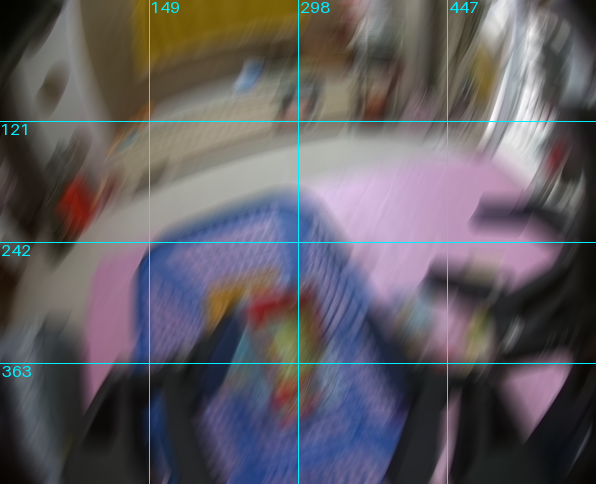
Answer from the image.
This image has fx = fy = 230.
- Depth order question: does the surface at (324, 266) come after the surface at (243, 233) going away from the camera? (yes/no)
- no
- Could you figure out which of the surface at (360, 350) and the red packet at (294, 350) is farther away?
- the red packet at (294, 350)
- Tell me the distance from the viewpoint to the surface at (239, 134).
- 1.257 meters
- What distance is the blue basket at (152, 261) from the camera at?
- 0.180 meters
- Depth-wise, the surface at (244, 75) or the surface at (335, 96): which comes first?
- the surface at (244, 75)
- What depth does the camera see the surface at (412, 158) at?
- 1.226 meters
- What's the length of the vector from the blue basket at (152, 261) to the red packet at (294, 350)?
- 0.156 meters
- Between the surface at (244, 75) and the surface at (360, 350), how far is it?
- 1.496 meters
